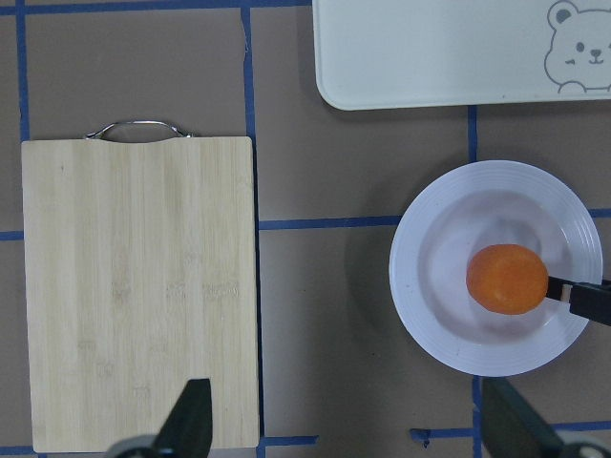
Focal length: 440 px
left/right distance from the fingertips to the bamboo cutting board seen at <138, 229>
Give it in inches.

Left by 7.7 inches

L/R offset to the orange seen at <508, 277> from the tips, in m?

Right by 0.174 meters

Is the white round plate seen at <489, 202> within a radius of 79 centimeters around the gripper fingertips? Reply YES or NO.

YES

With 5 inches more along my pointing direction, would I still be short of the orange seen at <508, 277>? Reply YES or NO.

YES

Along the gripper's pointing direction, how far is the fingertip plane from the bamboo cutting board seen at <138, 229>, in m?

0.314 meters

